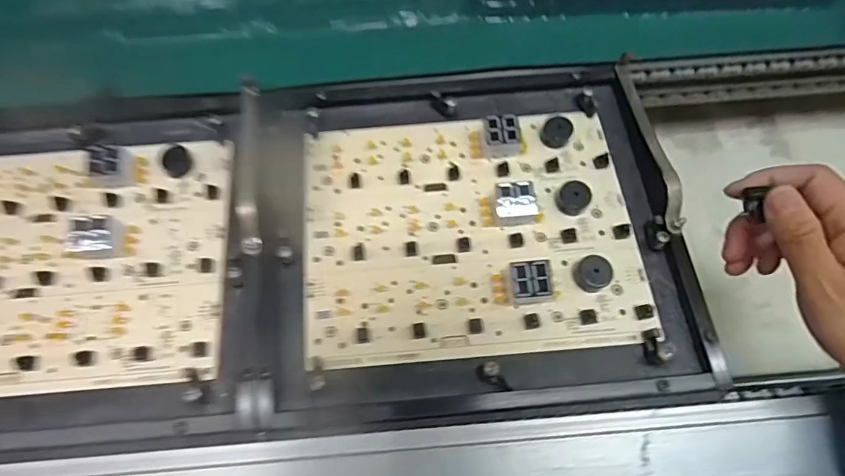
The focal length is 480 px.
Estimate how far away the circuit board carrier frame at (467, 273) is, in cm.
31.1
